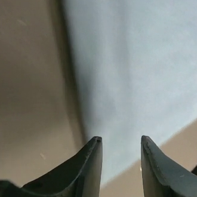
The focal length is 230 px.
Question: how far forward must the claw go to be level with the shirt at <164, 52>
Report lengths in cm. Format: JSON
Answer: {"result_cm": 7.1}

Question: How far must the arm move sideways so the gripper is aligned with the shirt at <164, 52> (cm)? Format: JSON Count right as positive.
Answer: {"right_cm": 3.3}

